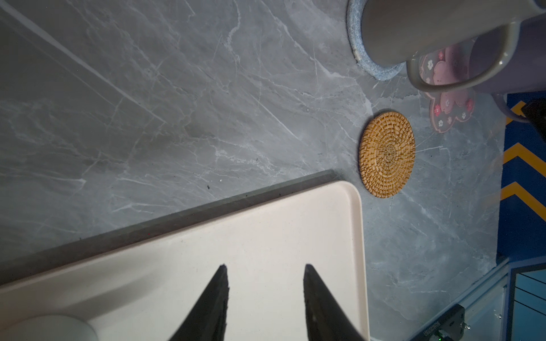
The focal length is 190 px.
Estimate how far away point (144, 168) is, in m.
0.155
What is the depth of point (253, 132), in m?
0.186
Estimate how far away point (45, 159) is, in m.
0.132
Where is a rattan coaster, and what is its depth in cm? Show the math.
Position in the image: (387, 143)
Endpoints: (387, 112), (387, 197)
Size in pixels = 197 - 112 = 85 px
Real size ~ 10.6 cm
Depth = focal length * real size / size in pixels = 190 * 10.6 / 85 = 23.7 cm
